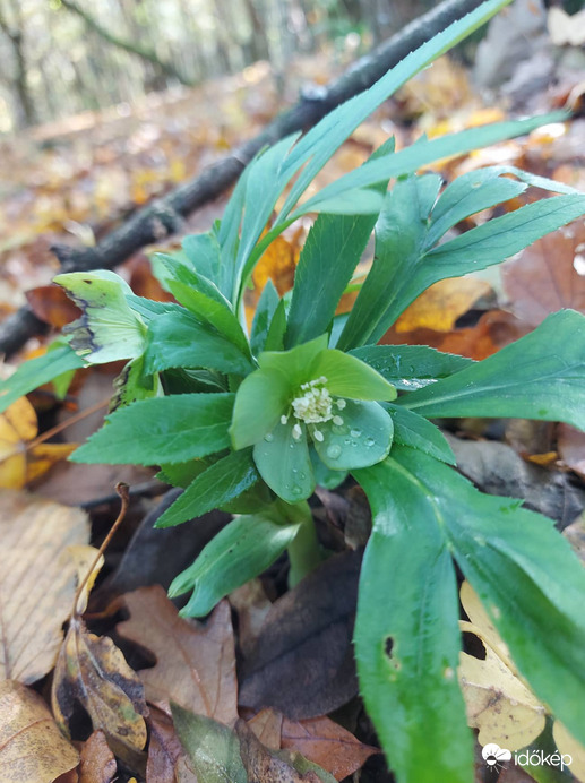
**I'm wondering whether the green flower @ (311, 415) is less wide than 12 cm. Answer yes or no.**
Yes

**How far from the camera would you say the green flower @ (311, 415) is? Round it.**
21 cm

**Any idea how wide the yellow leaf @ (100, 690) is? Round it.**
3 cm

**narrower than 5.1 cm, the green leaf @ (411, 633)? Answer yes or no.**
Yes

